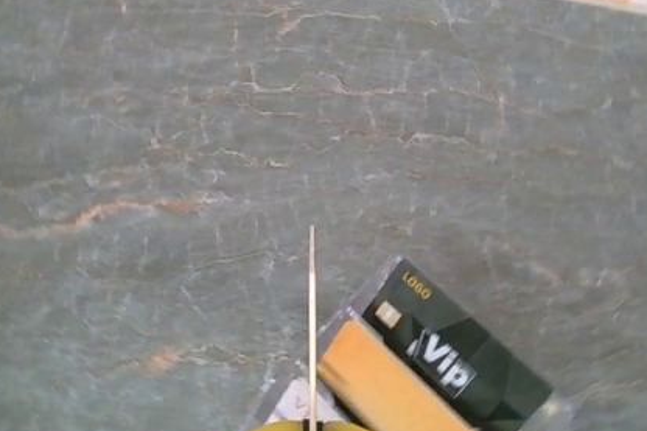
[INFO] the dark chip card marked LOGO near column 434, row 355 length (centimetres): 2.9
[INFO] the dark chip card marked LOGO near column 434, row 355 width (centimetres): 1.7
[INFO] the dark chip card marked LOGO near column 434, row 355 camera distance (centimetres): 27.4
